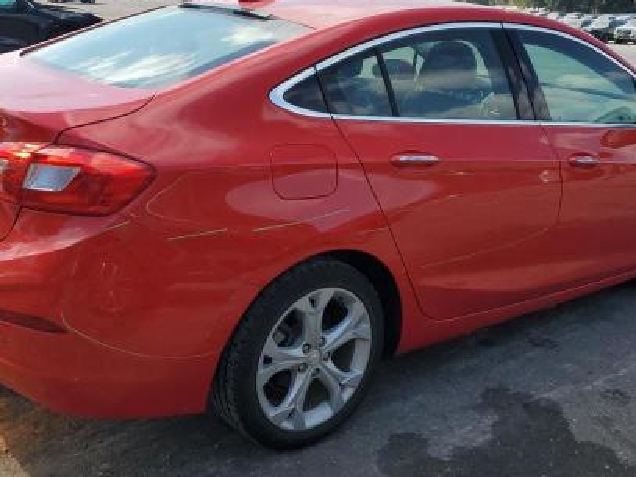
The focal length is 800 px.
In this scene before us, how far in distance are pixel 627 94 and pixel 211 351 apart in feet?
9.12

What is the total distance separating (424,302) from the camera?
329cm

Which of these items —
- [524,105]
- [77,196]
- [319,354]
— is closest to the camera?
[77,196]

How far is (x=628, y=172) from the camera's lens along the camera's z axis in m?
4.08

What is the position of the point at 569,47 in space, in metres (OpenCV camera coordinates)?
(1.26, -0.95, 3.95)

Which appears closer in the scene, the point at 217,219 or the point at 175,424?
the point at 217,219

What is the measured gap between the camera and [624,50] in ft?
117

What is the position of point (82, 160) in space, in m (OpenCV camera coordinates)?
(-0.71, -0.24, 2.40)

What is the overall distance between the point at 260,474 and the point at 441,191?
127 cm

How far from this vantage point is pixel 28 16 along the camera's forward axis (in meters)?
11.9

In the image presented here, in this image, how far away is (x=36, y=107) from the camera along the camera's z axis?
103 inches

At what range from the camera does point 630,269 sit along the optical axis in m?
4.39

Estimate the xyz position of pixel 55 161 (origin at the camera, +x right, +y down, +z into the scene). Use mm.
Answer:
(-792, -232, 2415)

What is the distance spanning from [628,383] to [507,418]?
2.47ft

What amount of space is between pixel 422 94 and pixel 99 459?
187 centimetres

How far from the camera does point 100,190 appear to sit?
2.39 meters

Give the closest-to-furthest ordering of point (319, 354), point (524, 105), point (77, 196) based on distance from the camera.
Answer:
point (77, 196)
point (319, 354)
point (524, 105)

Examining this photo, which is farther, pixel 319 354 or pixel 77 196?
pixel 319 354

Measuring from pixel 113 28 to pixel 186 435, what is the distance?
1.88 m

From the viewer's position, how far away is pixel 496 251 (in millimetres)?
3493

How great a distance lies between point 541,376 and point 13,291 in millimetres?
2387

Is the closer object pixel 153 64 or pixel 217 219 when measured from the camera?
pixel 217 219

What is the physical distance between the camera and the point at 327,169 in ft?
9.26
